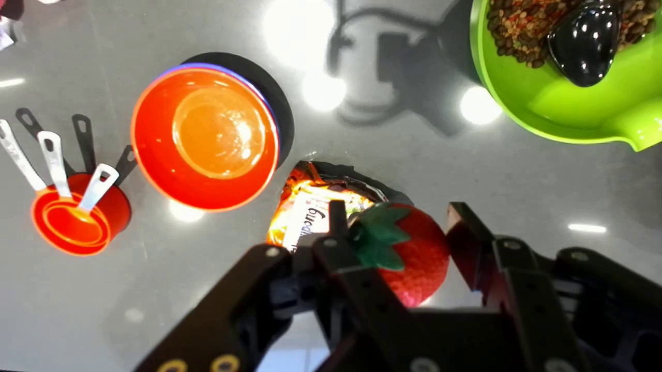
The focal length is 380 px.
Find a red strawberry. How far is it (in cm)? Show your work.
Pixel: (399, 236)
Opposite edges: (366, 209), (441, 284)
Size in the image = √((441 − 366)² + (284 − 209)²) = 106 px
Physical size ≈ 4.4 cm
Distance from the camera = focal length × physical size ÷ size in the image = 380 × 4.4 ÷ 106 = 15.8 cm
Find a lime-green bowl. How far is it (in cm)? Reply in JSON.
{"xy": [605, 112], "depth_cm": 32.4}
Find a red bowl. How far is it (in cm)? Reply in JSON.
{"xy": [205, 143], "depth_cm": 40.7}
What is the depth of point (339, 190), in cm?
38.1
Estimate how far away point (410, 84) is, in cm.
37.4
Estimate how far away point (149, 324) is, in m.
0.559
